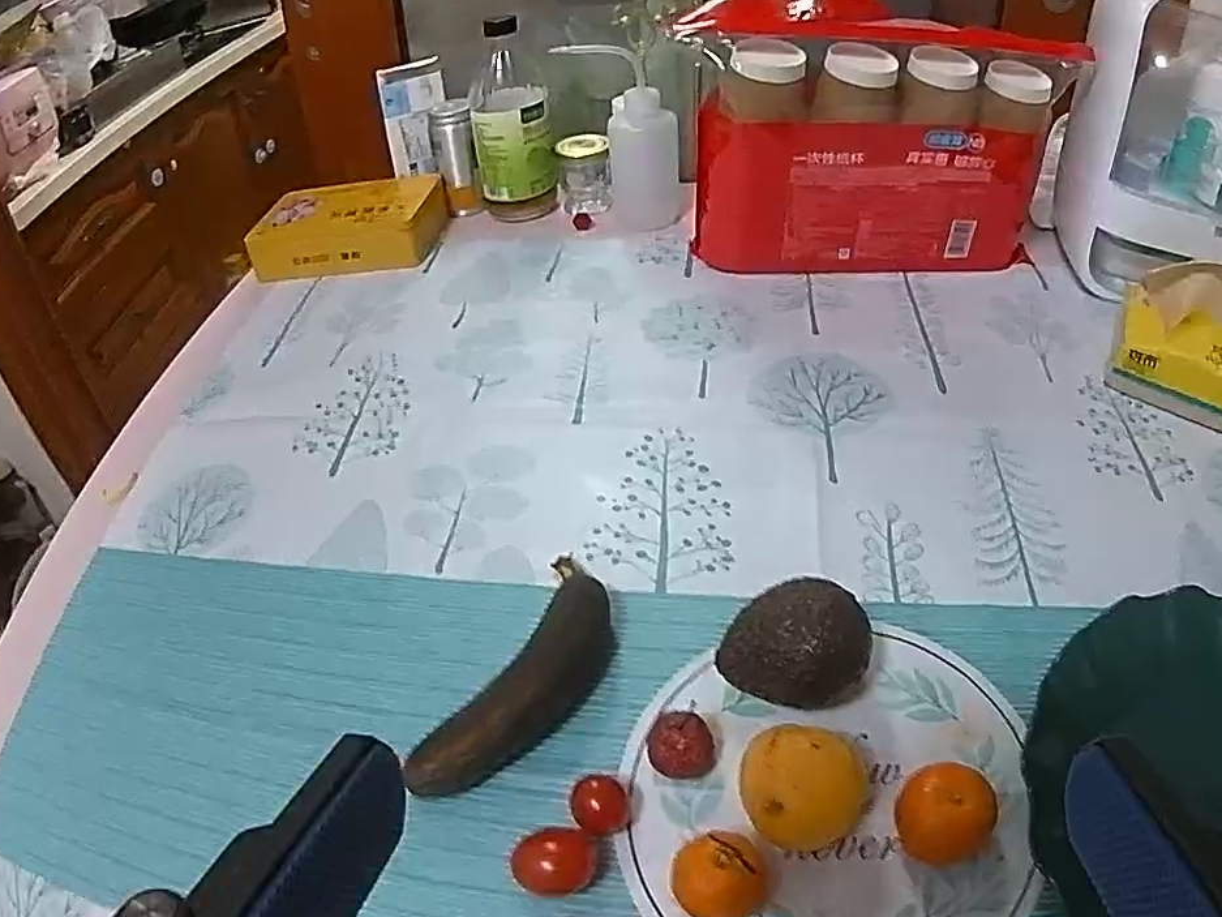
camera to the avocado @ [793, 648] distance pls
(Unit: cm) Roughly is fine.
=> Approximately 34 cm.
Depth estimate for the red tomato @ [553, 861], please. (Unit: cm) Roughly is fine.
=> The camera is 30 cm from the red tomato @ [553, 861].
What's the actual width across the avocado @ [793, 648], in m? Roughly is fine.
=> 0.06 m or so.
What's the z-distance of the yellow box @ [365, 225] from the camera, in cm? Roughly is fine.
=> Somewhere near 62 cm.
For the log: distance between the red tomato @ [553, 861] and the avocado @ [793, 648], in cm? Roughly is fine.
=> roughly 14 cm
